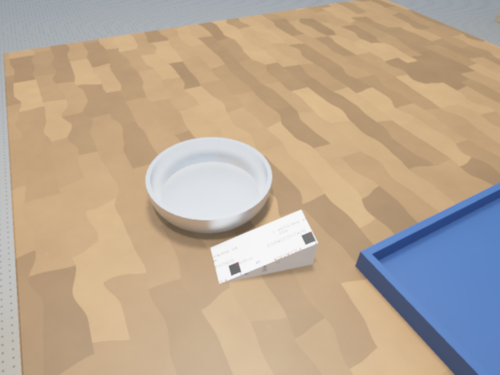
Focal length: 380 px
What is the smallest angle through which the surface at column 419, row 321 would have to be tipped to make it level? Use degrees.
90

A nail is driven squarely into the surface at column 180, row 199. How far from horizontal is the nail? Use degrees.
90

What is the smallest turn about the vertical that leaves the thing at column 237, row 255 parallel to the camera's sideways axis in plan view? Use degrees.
15

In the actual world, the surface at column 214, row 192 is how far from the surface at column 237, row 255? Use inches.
4

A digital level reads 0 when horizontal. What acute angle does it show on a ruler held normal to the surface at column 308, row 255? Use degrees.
0

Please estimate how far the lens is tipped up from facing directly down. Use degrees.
47

